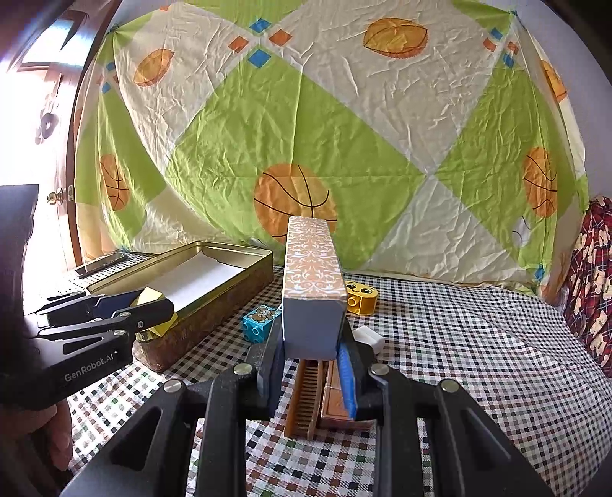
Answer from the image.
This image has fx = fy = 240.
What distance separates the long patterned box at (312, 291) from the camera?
8.7 centimetres
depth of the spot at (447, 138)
32.4 centimetres
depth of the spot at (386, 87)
31.2 centimetres
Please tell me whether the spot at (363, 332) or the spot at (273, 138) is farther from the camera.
the spot at (273, 138)
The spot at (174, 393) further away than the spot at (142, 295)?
no
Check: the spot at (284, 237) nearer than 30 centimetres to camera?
no
